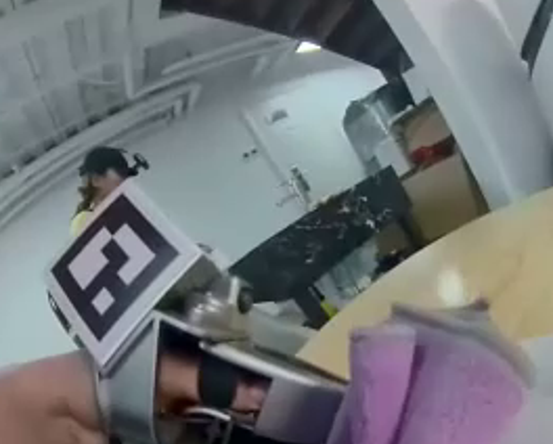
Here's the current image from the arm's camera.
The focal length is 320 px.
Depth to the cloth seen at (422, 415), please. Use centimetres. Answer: 7.3 cm
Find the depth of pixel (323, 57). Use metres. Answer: 4.302 m
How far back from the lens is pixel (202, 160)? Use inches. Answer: 141.1 in
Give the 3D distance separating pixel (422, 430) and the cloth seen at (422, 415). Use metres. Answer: 0.005 m
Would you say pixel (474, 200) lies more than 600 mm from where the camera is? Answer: Yes
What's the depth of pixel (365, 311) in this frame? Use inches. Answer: 13.6 in
